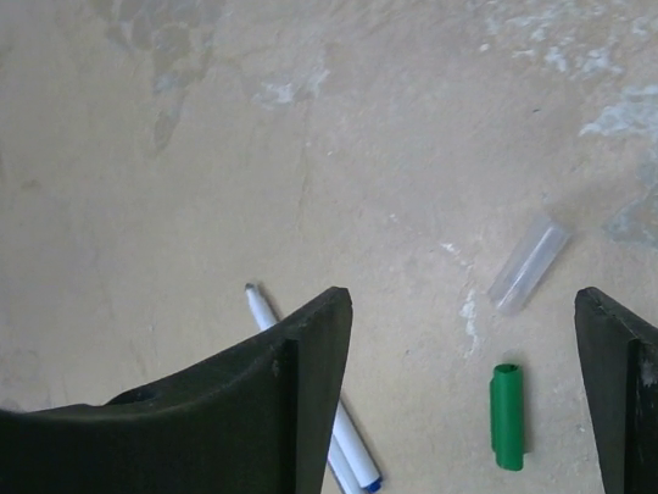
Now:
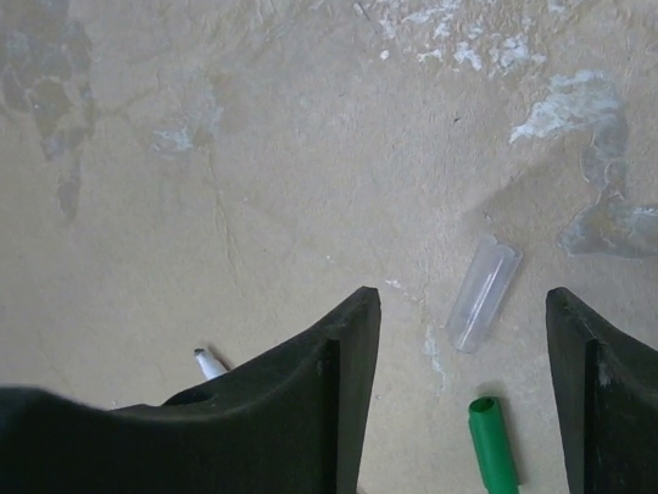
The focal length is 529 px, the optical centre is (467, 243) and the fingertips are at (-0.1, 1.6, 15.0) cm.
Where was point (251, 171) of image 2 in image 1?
[340, 130]
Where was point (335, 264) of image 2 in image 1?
[398, 222]
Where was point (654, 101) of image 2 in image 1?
out of view
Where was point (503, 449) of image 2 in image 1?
[518, 413]
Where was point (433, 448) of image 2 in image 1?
[449, 408]
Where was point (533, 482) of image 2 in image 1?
[538, 452]
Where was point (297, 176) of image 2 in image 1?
[382, 140]
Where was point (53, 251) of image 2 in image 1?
[134, 177]
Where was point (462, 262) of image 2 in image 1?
[514, 235]
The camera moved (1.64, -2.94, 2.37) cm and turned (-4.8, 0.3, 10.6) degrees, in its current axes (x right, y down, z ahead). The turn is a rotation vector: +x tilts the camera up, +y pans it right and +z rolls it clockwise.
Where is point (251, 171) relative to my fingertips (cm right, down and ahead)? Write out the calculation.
In image 1: (340, 130)
Lens distortion: small
Without the rotation = (340, 130) rotated by (4.8, -0.3, -10.6) degrees = (311, 109)
Shift in y = 109 − 171 = -62 px
Pixels from centre = 109 − 243 = -134 px
Depth = (focal length × move down − pixels from centre × move ahead) / shift = (529 × (-2.94) − (-134) × 2.37) / (-62) = (-1555.26 − (-317.58)) / (-62) = -1237.68 / (-62) = 20.0 cm
Right of the camera = (x − centre x) × depth / focal length = (251 − 467) × 20.0 / 529 = -8.2 cm
Down from the camera = (y − centre y) × depth / focal length = (171 − 243) × 20.0 / 529 = -2.7 cm
From the fingertips = (right, down, depth) − fingertips = (-8.2, -2.7, 20.0) − (-0.1, 1.6, 15.0) = (-8.1, -4.3, 5.0) cm
Between the fingers? no
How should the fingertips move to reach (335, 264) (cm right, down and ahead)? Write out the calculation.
In image 1: (398, 222)
Lens distortion: small
Without the rotation = (398, 222) rotated by (4.8, -0.3, -10.6) degrees = (388, 191)
Shift in y = 191 − 264 = -73 px
Pixels from centre = 191 − 243 = -52 px
Depth = (focal length × move down − pixels from centre × move ahead) / shift = (529 × (-2.94) − (-52) × 2.37) / (-73) = (-1555.26 − (-123.24)) / (-73) = -1432.02 / (-73) = 19.6 cm
Right of the camera = (x − centre x) × depth / focal length = (335 − 467) × 19.6 / 529 = -4.9 cm
Down from the camera = (y − centre y) × depth / focal length = (264 − 243) × 19.6 / 529 = 0.8 cm
From the fingertips = (right, down, depth) − fingertips = (-4.9, 0.8, 19.6) − (-0.1, 1.6, 15.0) = (-4.8, -0.8, 4.6) cm
Between the fingers? no
